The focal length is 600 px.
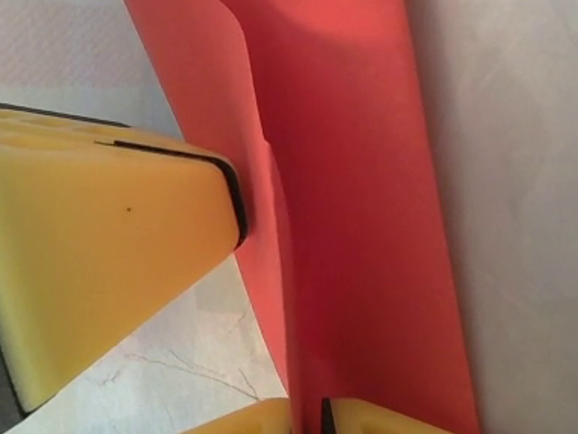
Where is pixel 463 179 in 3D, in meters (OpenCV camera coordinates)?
(0.023, -0.005, 0.078)

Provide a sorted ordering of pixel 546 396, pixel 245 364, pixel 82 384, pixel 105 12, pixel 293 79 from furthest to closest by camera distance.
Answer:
pixel 82 384, pixel 105 12, pixel 245 364, pixel 293 79, pixel 546 396

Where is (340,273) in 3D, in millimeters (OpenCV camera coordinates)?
(8, 9, 94)

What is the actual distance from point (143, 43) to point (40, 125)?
0.131ft

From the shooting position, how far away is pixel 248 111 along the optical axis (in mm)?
104

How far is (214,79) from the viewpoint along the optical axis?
0.113m

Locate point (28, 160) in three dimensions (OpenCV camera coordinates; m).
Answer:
(-0.033, -0.007, 0.075)

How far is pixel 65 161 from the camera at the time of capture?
3.07 inches

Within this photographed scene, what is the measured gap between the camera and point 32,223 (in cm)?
7.4

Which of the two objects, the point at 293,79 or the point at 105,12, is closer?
the point at 293,79

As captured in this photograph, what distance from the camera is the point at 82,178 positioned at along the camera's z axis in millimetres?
79

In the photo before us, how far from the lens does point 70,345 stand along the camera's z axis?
0.078 meters

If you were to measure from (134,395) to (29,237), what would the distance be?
11.3 cm

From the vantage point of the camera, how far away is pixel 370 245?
0.089 metres

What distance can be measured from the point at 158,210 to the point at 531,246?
50 mm

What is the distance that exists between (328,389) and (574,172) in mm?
53

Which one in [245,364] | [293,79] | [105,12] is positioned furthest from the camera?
[105,12]

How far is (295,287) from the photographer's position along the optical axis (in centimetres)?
10.2

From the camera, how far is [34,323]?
0.075 metres

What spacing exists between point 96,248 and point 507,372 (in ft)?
0.183

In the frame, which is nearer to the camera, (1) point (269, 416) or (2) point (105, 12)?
(1) point (269, 416)

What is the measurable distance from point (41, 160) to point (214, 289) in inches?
2.46

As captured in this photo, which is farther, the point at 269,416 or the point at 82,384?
the point at 82,384
